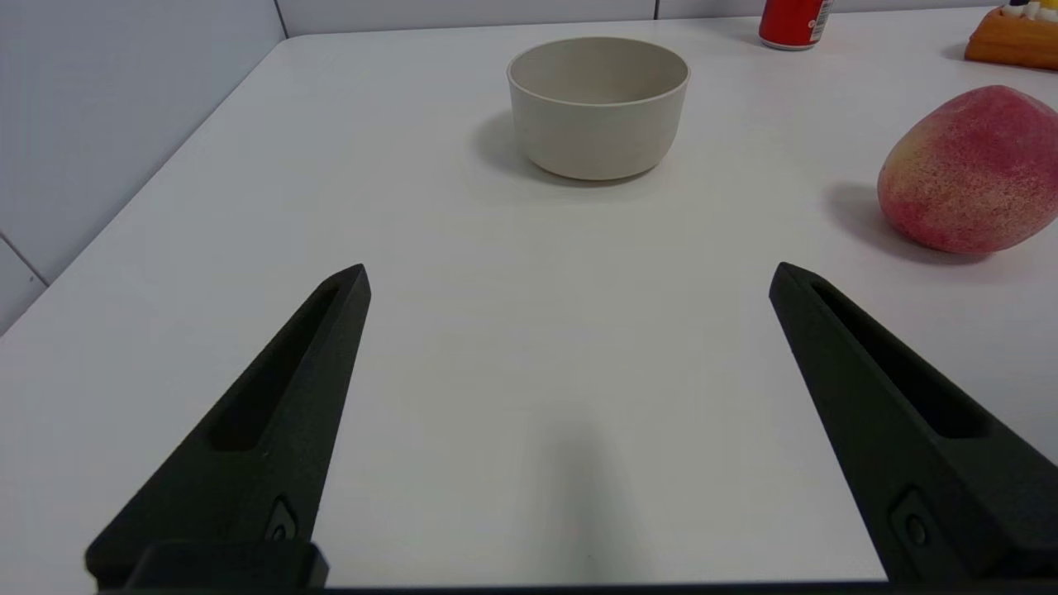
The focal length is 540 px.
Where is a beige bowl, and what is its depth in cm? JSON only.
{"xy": [598, 116], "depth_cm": 28.5}
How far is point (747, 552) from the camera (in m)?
0.165
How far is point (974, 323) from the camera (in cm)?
23.3
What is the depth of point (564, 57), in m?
0.370
